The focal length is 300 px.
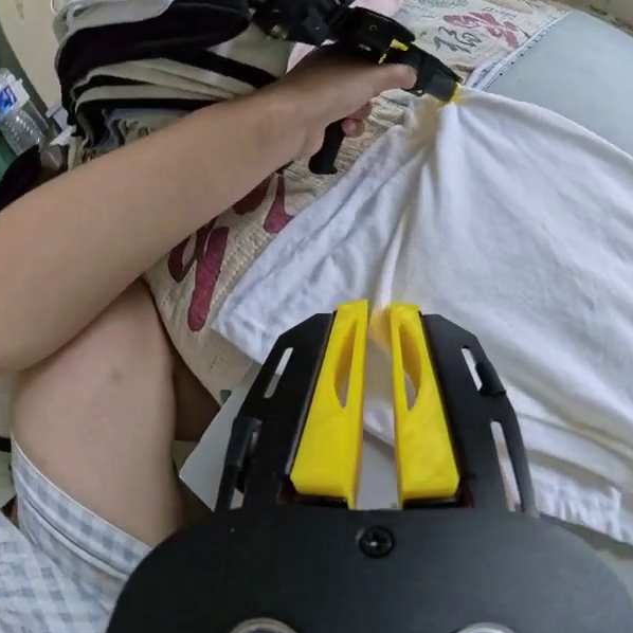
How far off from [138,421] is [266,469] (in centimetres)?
22.3

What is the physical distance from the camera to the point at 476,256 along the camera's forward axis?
192 millimetres

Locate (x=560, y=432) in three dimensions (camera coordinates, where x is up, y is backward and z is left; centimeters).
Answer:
(-7.7, -14.0, -15.3)

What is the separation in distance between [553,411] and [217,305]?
0.868 ft

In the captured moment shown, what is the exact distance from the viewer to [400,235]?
0.214m

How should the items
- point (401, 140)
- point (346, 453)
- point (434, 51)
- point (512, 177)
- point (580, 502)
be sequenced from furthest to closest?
point (434, 51) > point (401, 140) > point (512, 177) > point (580, 502) > point (346, 453)

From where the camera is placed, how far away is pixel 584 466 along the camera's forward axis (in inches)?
4.95

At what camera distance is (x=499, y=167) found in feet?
0.704

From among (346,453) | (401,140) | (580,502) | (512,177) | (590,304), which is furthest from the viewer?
(401,140)

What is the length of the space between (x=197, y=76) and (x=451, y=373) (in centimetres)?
21.5

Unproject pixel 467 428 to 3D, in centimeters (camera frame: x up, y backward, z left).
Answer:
(-2.8, -6.4, -3.6)

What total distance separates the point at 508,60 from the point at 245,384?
1.951 feet

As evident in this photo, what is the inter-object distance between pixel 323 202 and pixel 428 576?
27.3cm

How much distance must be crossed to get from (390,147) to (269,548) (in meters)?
0.330

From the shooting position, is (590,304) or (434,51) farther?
(434,51)

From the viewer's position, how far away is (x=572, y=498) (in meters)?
0.123

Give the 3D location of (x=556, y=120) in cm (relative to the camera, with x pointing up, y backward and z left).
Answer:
(22.4, -21.4, -25.2)

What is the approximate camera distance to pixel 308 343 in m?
0.099

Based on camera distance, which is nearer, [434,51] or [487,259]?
[487,259]

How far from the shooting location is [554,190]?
19.6cm

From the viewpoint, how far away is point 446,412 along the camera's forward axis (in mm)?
71

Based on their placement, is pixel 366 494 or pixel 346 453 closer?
pixel 346 453

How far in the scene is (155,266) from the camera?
284 millimetres
